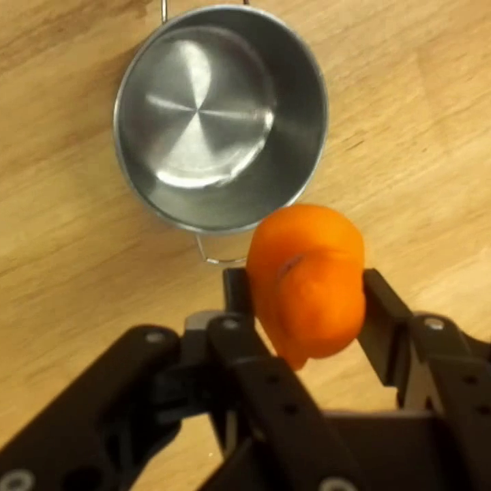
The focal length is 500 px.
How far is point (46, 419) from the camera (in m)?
0.092
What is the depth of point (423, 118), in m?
0.312
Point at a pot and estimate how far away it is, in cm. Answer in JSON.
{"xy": [300, 129], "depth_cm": 25.4}
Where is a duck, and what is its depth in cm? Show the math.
Location: (307, 234)
Opposite edges: (294, 204), (325, 358)
Size in the image = √((325 - 294)² + (358 - 204)²) = 157 px
Physical size ≈ 5.0 cm
Depth = focal length × physical size / size in the image = 500 × 5.0 / 157 = 15.9 cm
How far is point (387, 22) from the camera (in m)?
0.285
